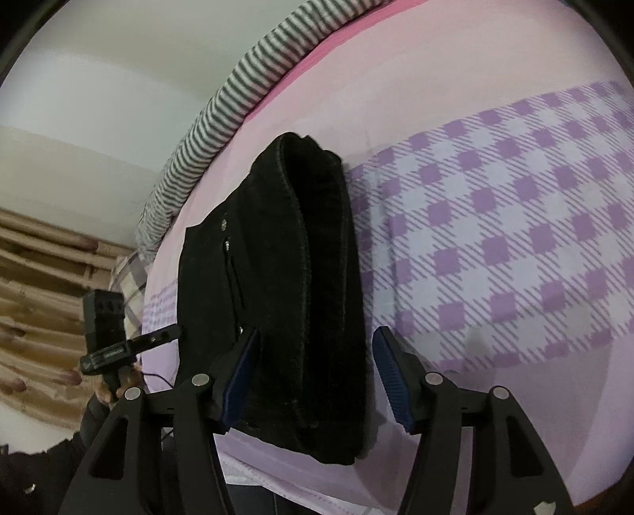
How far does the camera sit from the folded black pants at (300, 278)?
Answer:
about 11.3cm
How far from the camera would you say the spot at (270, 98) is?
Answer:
about 33.4cm
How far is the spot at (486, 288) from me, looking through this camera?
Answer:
about 8.7cm
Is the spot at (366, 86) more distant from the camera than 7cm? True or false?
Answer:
true
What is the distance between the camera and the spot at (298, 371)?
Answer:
about 10.2cm
